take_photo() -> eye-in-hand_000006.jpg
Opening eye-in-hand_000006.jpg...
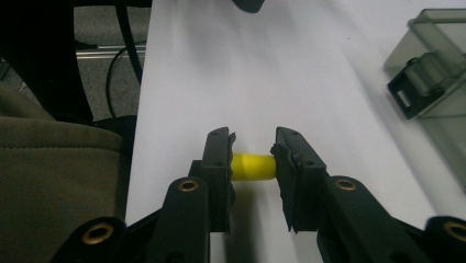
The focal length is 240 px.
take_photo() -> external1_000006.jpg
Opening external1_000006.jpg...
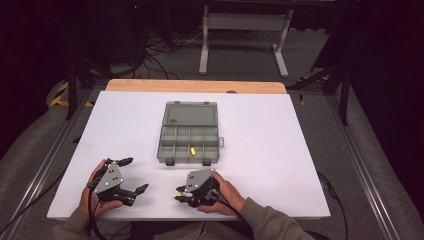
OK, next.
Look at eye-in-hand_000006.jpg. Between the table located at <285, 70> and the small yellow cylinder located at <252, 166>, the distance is 9.8 centimeters.
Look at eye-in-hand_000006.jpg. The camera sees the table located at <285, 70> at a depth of 16.8 centimeters.
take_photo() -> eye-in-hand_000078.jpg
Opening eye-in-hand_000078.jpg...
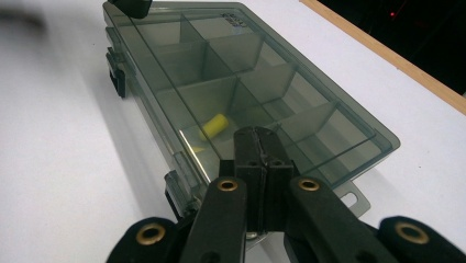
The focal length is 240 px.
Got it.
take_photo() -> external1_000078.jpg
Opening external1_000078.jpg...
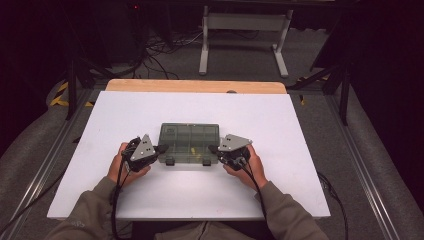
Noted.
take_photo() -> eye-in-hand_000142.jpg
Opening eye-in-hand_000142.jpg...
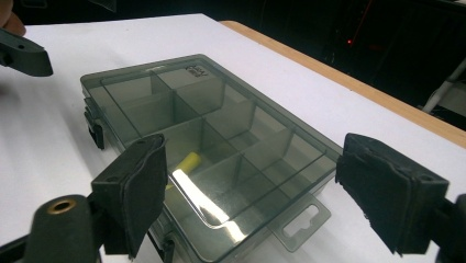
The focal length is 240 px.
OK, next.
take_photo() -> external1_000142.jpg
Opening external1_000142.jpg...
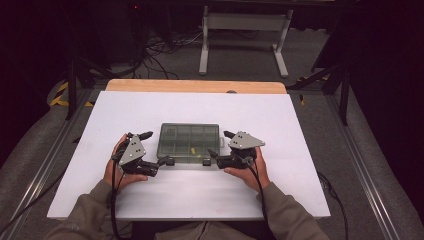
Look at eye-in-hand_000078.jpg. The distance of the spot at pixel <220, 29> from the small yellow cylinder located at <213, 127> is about 11.3 centimeters.
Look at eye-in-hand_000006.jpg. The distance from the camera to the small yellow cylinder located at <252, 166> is 9.4 centimeters.
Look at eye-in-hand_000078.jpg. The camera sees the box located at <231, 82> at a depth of 17.2 centimeters.
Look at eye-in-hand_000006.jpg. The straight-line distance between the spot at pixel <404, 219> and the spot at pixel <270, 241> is 6.7 centimeters.
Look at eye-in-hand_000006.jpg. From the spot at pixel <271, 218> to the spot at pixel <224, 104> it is 7.2 centimeters.
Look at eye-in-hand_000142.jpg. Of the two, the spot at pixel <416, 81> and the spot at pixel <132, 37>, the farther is the spot at pixel <416, 81>.
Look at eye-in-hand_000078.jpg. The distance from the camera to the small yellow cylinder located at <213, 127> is 17.7 centimeters.
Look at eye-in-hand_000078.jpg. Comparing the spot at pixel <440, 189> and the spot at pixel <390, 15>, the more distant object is the spot at pixel <390, 15>.
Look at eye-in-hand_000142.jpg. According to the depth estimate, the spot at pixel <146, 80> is 25.1 centimeters from the camera.
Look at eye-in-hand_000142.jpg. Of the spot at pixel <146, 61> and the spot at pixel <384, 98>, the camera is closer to the spot at pixel <146, 61>.
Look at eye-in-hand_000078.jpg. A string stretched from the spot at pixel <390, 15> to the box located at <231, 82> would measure 195.9 centimeters.
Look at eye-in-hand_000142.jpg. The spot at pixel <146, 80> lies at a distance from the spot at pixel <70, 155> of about 10.2 centimeters.
